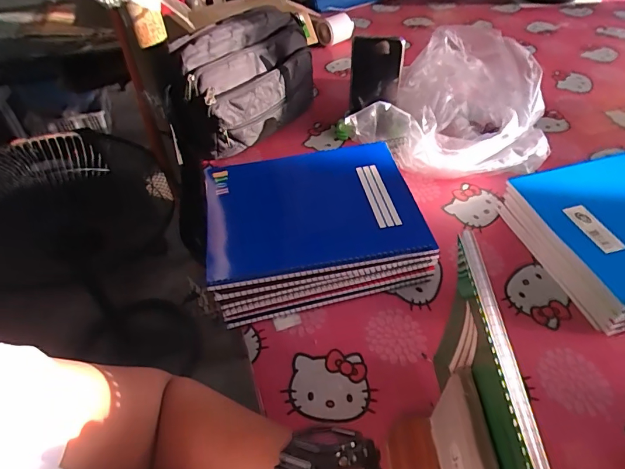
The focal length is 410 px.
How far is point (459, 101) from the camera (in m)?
0.62
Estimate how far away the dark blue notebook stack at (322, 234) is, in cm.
52.8
